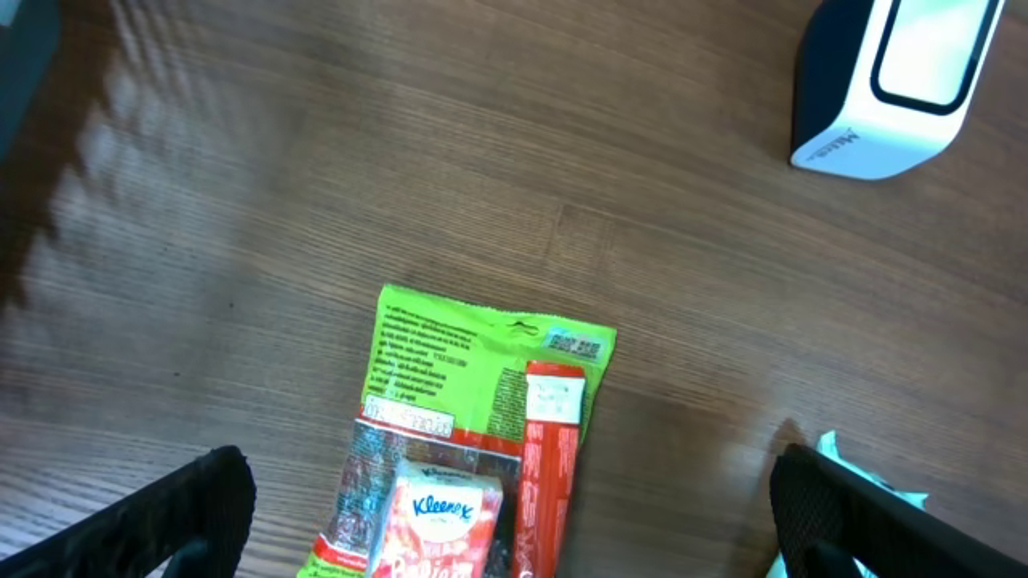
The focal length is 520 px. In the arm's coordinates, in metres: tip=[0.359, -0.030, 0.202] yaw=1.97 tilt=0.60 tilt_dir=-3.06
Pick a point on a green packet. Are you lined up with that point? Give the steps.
Green packet: at (455, 347)
Going straight down, the gripper lands at: (436, 389)
Offset right in the image ~ 0.009 m
Offset up in the image ~ 0.022 m
Image right, in the arm's axes = (cos(yaw), sin(yaw)) = (cos(1.97), sin(1.97)) = (-0.389, 0.921)
Image up, in the arm's axes = (-sin(yaw), cos(yaw)) = (-0.921, -0.389)
Move = offset right * image right + offset up * image up = 0.009 * (-0.389, 0.921) + 0.022 * (-0.921, -0.389) = (-0.024, 0.000) m
Target = tip + move = (0.359, -0.030) + (-0.024, 0.000) = (0.335, -0.030) m
Distance to move = sqrt((-0.024)**2 + 0.000**2) = 0.024 m
Lined up (within 0.02 m)? 0.024 >= 0.02, so no
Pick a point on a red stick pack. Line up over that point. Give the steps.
Red stick pack: at (548, 450)
Going straight down, the gripper lands at: (436, 389)
Offset right in the image ~ 0.060 m
Offset up in the image ~ -0.032 m
Image right, in the arm's axes = (cos(yaw), sin(yaw)) = (cos(1.97), sin(1.97)) = (-0.389, 0.921)
Image up, in the arm's axes = (-sin(yaw), cos(yaw)) = (-0.921, -0.389)
Move = offset right * image right + offset up * image up = 0.060 * (-0.389, 0.921) + (-0.032) * (-0.921, -0.389) = (0.006, 0.068) m
Target = tip + move = (0.359, -0.030) + (0.006, 0.068) = (0.365, 0.038) m
Distance to move = sqrt(0.006**2 + 0.068**2) = 0.068 m
Lined up to begin with (within 0.02 m)? 0.068 >= 0.02, so no
